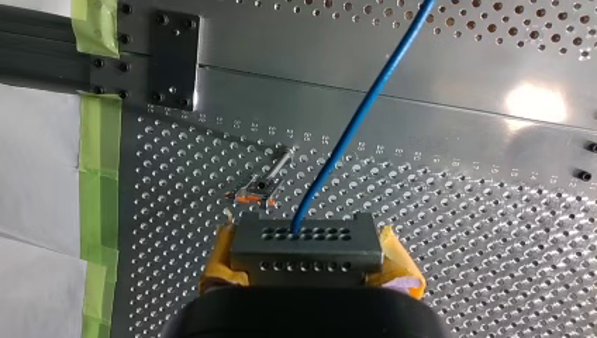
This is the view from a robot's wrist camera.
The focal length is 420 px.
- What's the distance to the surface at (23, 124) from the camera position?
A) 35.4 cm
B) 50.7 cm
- B) 50.7 cm
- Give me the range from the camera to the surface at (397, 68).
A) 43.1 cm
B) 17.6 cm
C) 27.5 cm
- A) 43.1 cm
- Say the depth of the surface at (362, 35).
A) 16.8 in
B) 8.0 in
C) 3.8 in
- A) 16.8 in
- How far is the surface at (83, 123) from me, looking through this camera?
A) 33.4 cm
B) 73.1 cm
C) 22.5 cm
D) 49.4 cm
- D) 49.4 cm
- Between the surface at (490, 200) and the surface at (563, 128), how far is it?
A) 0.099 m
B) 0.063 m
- A) 0.099 m
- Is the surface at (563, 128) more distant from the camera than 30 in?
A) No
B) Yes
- A) No
